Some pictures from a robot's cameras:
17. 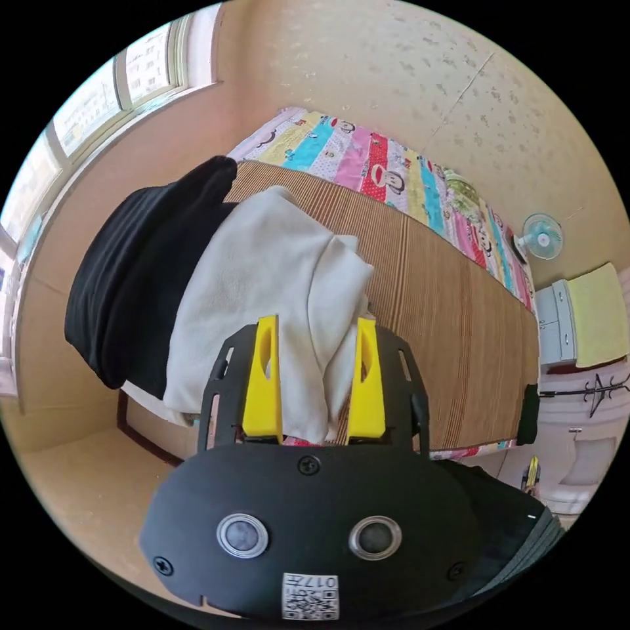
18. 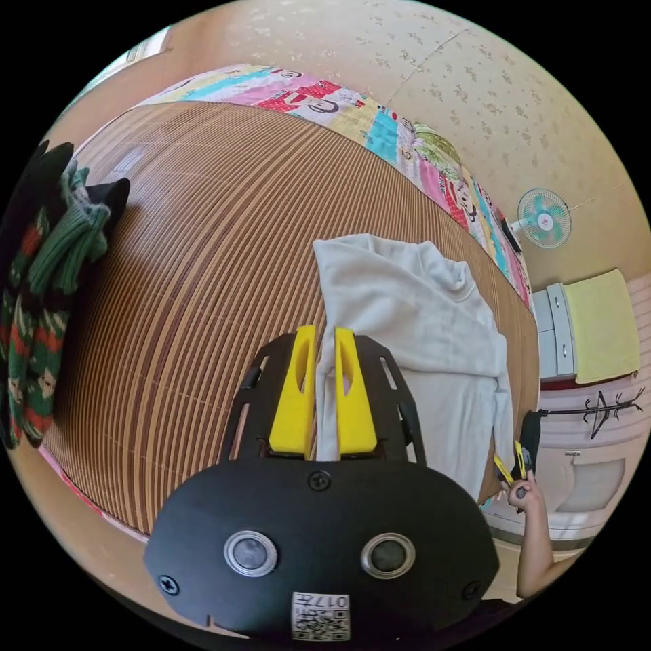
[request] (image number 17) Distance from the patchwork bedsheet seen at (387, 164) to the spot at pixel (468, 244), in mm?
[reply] 652 mm.
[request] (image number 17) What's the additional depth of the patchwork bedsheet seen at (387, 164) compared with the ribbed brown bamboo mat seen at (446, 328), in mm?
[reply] 135 mm.
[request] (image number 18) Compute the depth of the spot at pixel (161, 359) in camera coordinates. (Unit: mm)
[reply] 161 mm.
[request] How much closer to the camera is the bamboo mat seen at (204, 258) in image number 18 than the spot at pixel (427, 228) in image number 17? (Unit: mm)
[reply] 529 mm.
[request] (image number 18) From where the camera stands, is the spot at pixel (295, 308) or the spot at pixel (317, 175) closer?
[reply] The spot at pixel (295, 308).
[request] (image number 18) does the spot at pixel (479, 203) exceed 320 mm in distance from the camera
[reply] Yes.
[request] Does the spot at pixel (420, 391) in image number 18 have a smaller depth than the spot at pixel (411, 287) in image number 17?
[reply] Yes.
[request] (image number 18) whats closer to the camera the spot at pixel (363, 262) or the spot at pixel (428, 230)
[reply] The spot at pixel (363, 262).
